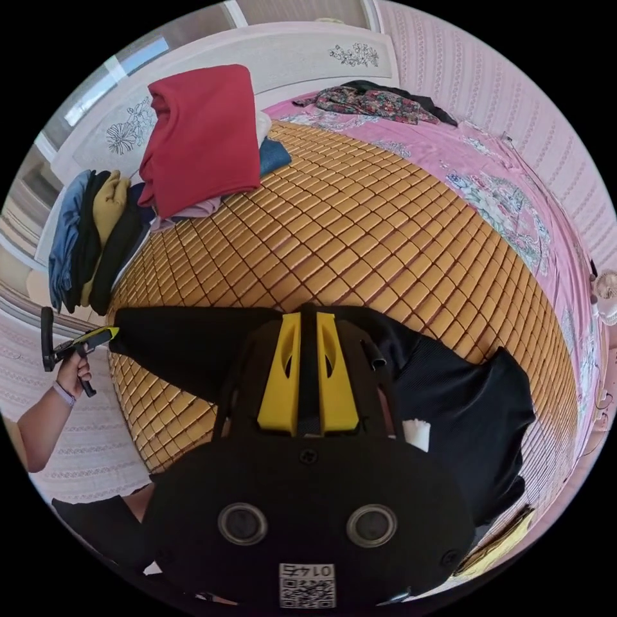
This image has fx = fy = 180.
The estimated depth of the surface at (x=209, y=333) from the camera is 200 millimetres.
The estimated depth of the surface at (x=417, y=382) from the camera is 151 millimetres.
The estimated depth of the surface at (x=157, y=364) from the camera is 200 millimetres.
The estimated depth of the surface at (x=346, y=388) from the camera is 70 millimetres.
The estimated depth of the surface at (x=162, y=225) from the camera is 285 millimetres.
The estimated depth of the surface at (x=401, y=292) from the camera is 187 millimetres.
